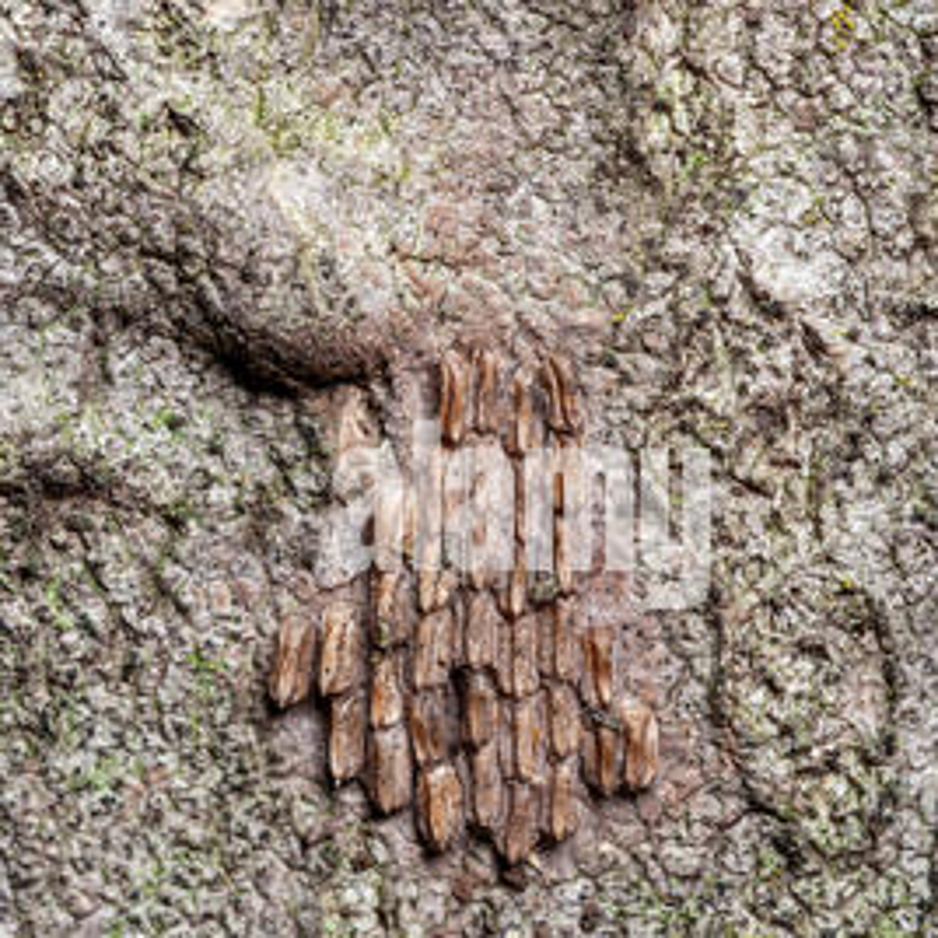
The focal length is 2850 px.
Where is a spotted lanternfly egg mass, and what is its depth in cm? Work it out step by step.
Location: (477, 635)
Endpoints: (474, 831), (481, 351)
Size in the image = √((481 - 474)² + (831 - 351)²) = 480 px
Physical size ≈ 2.6 cm
Depth = focal length · physical size / size in the image = 2850 · 2.6 / 480 = 15.4 cm
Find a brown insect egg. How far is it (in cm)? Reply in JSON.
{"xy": [341, 649], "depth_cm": 15.5}
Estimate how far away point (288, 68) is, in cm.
15.5
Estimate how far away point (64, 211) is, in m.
0.15
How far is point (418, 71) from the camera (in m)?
0.16
